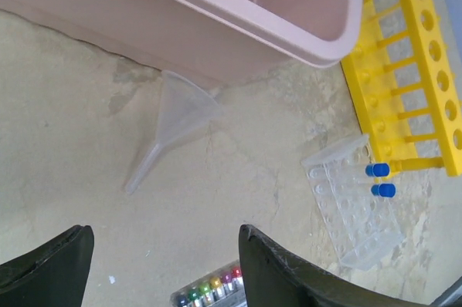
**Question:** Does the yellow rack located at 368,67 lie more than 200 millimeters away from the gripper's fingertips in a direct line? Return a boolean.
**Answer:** true

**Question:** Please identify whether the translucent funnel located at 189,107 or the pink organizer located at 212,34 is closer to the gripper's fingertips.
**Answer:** the pink organizer

